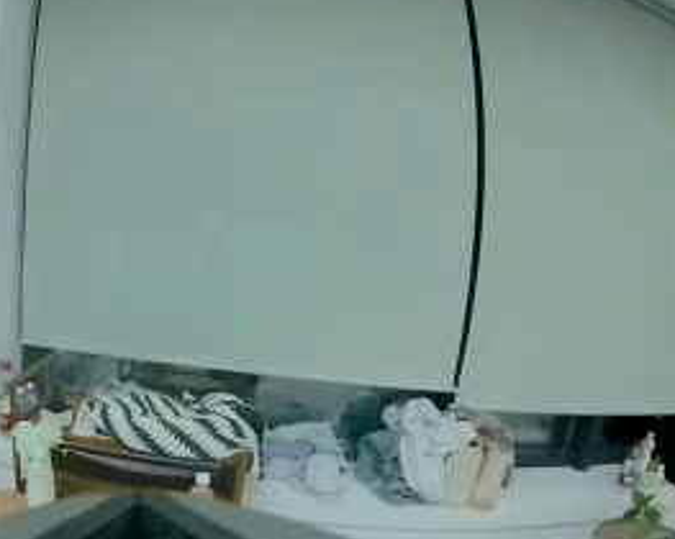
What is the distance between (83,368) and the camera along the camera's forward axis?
1678mm

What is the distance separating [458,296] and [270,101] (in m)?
0.988

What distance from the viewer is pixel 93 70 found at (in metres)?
1.252

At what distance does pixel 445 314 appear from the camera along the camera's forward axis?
158.9cm

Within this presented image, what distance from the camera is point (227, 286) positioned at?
1392mm

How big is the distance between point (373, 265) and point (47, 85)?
1.459 meters

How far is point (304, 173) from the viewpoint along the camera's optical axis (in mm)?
1445

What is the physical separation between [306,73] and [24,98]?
1.116 m

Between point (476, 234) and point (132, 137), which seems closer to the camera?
point (132, 137)

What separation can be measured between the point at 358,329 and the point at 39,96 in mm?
1561

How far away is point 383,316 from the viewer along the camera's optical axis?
1531 millimetres

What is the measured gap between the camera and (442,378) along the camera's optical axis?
5.249ft

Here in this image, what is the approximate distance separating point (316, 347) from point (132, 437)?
0.782 meters

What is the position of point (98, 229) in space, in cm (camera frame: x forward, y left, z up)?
(127.5, 86.2, 17.1)

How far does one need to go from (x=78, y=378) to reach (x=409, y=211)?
175.4 centimetres

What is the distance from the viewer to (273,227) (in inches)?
56.11

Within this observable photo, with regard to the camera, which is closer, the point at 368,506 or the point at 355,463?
the point at 368,506

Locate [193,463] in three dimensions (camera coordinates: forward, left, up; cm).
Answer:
(88.6, 33.0, -49.9)

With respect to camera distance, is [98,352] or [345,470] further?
[345,470]

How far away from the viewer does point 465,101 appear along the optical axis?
5.206ft

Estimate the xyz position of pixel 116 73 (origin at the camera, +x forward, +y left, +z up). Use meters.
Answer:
(1.273, 0.764, 0.793)
